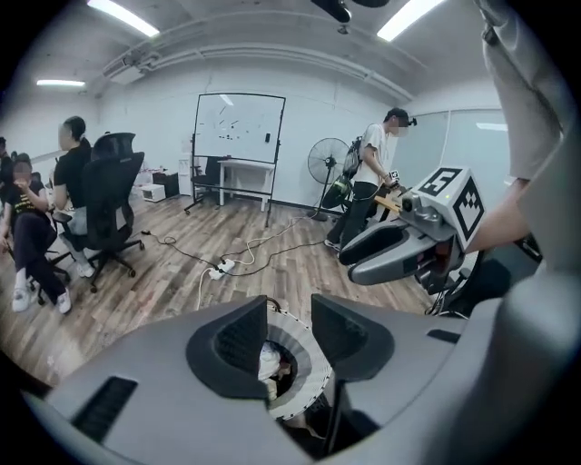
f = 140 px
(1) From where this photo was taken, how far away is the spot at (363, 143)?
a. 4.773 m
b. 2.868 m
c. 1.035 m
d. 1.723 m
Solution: c.
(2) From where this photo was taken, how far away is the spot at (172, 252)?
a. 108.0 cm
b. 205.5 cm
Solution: a.
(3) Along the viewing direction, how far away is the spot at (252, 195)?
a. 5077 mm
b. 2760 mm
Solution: b.
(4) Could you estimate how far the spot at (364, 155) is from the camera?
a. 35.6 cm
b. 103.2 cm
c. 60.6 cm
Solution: b.
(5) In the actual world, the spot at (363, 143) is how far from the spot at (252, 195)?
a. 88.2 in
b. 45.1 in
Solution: a.
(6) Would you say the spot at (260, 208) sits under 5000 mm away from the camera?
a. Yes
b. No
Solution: a.
